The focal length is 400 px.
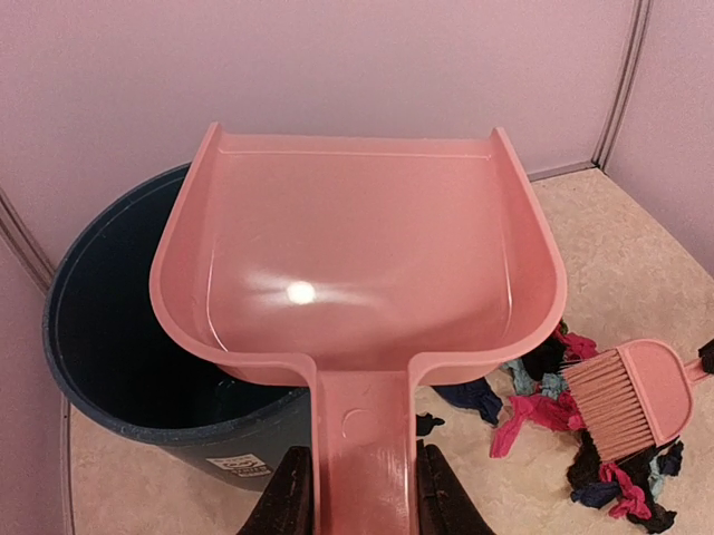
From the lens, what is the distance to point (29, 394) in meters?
0.399

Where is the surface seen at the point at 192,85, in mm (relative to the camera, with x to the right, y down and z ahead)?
(-214, -236, 441)

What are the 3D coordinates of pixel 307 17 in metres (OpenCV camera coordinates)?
(-0.065, -0.321, 0.432)

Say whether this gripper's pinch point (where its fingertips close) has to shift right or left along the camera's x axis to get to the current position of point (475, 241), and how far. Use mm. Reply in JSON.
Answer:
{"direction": "right", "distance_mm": 47}

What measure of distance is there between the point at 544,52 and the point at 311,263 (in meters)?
0.670

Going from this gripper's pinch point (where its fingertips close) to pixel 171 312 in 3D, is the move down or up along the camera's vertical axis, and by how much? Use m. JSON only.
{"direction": "up", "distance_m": 0.036}

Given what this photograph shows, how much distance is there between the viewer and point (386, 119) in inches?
22.95

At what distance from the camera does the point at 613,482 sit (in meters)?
0.331

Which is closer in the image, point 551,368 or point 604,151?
point 551,368

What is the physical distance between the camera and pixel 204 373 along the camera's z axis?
1.438 feet

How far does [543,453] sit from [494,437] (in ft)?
0.212

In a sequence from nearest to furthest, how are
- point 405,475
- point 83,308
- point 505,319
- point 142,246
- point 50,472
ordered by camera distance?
point 405,475
point 505,319
point 83,308
point 142,246
point 50,472

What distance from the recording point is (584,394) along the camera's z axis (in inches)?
12.97

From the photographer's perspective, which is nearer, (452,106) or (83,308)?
(83,308)

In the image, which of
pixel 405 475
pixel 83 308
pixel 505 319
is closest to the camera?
pixel 405 475

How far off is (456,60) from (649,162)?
0.534 m

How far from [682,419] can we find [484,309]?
31.2cm

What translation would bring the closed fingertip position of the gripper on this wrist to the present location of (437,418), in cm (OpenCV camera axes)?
(9.1, 12.3, 33.4)

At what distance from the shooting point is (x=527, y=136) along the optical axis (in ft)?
2.309

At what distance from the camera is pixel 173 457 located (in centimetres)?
39.9

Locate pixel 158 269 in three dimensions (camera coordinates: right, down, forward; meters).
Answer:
(-0.067, 0.000, 0.122)

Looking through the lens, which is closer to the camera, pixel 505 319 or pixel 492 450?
pixel 505 319

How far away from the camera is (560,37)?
1.839 ft

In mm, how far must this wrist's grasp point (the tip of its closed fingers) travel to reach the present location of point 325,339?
55

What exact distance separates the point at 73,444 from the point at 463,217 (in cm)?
55.4

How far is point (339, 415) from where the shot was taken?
0.090 m

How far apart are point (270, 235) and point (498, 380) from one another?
1.308ft
